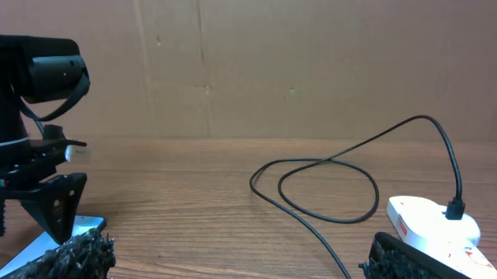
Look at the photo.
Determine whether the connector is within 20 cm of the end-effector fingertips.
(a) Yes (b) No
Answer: b
